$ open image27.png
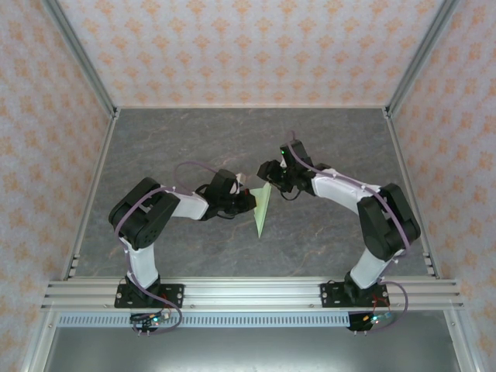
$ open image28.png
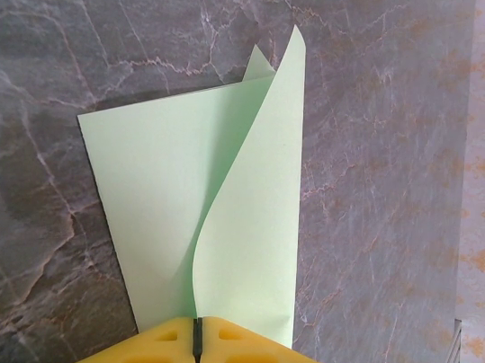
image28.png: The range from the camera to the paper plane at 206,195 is 9.8 cm.
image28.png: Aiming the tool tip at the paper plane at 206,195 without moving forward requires 0.2 cm to the right and 3.2 cm up.
